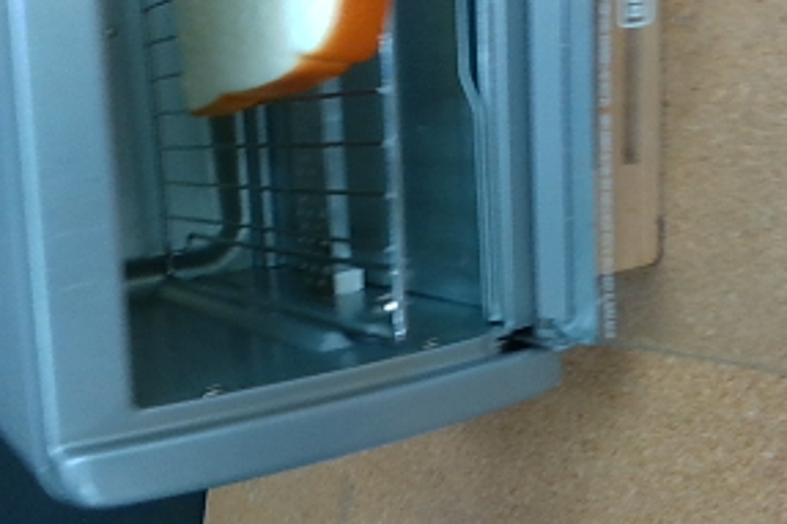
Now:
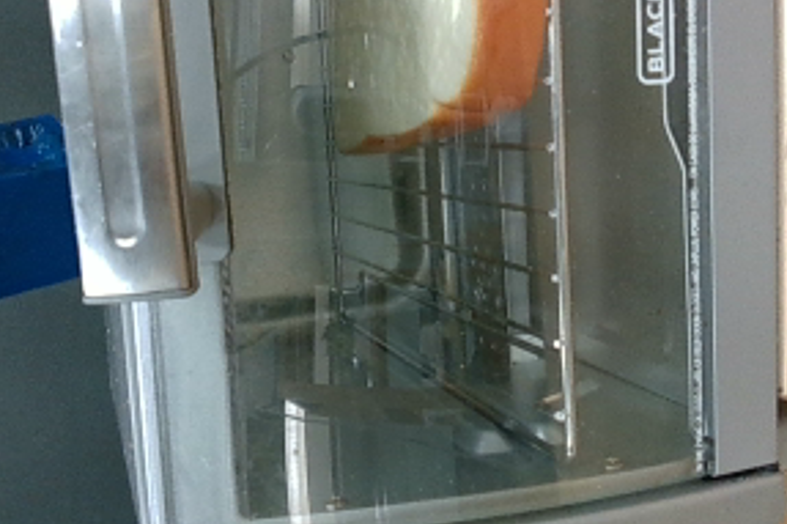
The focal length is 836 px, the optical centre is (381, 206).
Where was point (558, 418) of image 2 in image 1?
[389, 309]
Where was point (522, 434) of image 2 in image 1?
[358, 332]
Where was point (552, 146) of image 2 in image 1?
[383, 89]
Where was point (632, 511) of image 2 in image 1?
[447, 378]
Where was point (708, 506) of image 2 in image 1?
[502, 371]
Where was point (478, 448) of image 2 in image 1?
[322, 346]
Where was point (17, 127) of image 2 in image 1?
out of view
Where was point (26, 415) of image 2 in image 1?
out of view
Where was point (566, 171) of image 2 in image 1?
[392, 111]
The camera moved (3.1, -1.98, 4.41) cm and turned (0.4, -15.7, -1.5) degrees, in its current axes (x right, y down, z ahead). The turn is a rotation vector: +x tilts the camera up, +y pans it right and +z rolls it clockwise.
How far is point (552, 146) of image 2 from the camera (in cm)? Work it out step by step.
Same point in image 1: (383, 89)
Lens distortion: small
With the camera's turn undone = (383, 89) rotated by (-0.4, 15.7, 1.5) degrees = (621, 94)
Parallax in x = 621 − 552 = 69 px
Pixels from centre = 621 − 381 = 240 px
Depth = (focal length × move right − pixels from centre × move ahead) / parallax = (836 × 3.1 − 240 × 4.41) / 69 = (2591.6 − 1058.4) / 69 = 1533.2 / 69 = 22.2 cm
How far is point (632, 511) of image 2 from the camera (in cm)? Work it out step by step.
Same point in image 1: (447, 378)
Lens distortion: small
With the camera's turn undone = (447, 378) rotated by (-0.4, 15.7, 1.5) degrees = (684, 400)
Parallax in y = 400 − 511 = -111 px
Pixels from centre = 400 − 206 = 194 px
Depth = (focal length × move down − pixels from centre × move ahead) / parallax = (836 × (-1.98) − 194 × 4.41) / (-111) = (-1655.28 − 855.54) / (-111) = -2510.82 / (-111) = 22.6 cm
